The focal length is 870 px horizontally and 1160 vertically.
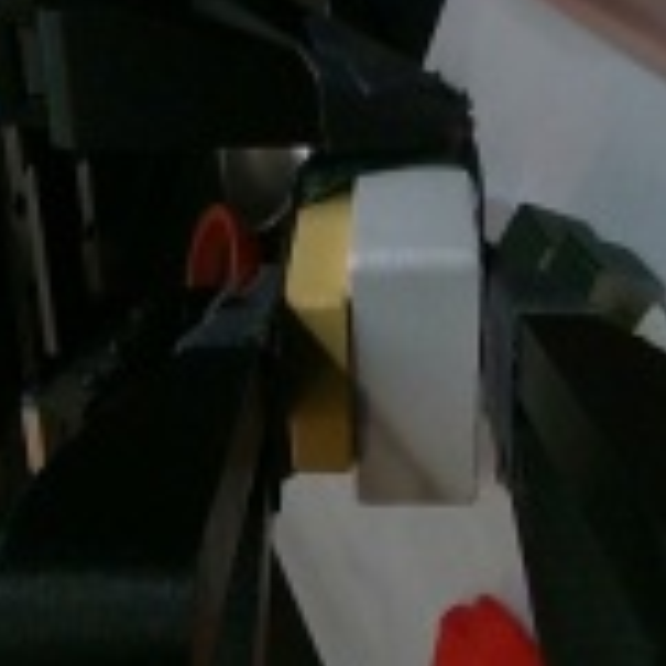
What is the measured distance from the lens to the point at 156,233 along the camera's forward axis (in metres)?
0.689

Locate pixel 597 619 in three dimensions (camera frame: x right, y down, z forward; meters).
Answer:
(0.033, 0.027, 0.113)

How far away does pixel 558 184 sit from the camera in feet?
1.113

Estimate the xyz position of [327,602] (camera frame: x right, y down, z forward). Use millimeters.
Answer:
(-3, 100, 447)

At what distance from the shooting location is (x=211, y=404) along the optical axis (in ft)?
0.329

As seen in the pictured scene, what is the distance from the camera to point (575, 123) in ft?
1.099

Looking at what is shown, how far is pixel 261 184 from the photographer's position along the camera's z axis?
0.488m

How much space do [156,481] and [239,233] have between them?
0.428m

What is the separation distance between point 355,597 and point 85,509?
0.357 m

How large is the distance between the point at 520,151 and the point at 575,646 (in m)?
0.266

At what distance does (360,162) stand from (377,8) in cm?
32.6

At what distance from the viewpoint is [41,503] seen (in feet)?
0.274

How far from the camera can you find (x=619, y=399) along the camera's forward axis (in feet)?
0.315

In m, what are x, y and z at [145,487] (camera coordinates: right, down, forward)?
(-0.018, 0.011, 0.086)

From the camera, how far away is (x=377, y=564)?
416 millimetres

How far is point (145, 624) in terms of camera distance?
74 millimetres

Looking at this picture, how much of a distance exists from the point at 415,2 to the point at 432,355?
322mm

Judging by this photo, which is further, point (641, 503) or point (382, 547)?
point (382, 547)
